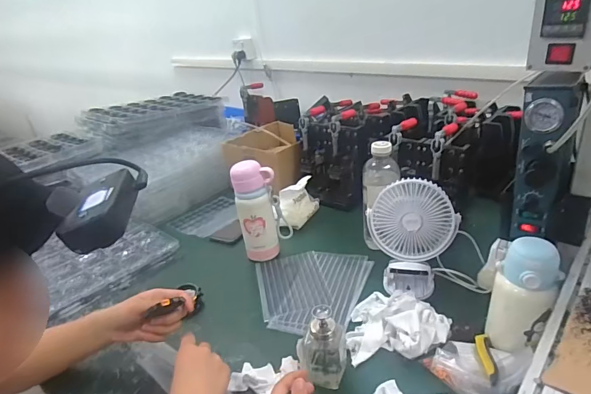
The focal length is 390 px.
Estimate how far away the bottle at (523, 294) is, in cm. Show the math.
Opposite edges: (537, 238), (509, 352)
Real span ~ 16.8 cm
Span in the image = sqrt((537 - 509)**2 + (352 - 238)**2) = 117 px
Distance = focal length * real span / span in the image = 390 * 16.8 / 117 = 56.0 cm
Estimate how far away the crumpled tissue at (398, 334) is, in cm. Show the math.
Opposite edges: (346, 332), (450, 332)
Real span ~ 16.9 cm
Span in the image = 450 - 346 = 104 px
Distance = focal length * real span / span in the image = 390 * 16.9 / 104 = 63.4 cm
